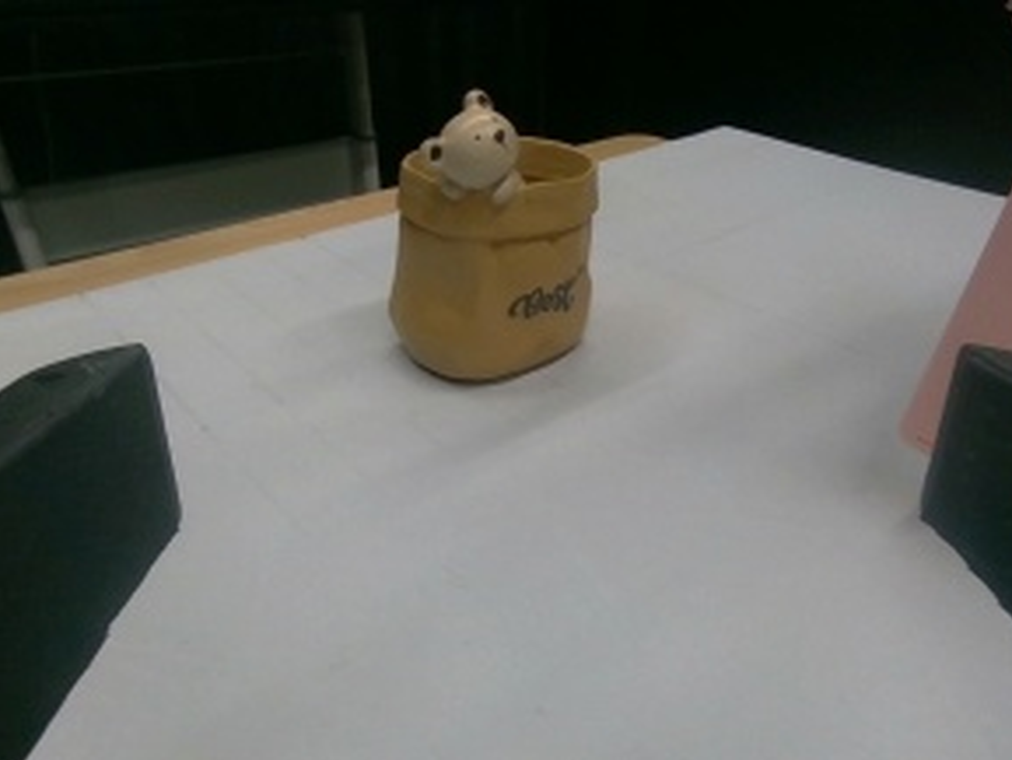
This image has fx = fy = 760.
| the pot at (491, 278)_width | 7.3 cm |
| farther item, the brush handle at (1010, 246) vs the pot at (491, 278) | the pot |
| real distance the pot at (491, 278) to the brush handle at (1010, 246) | 16.1 cm |
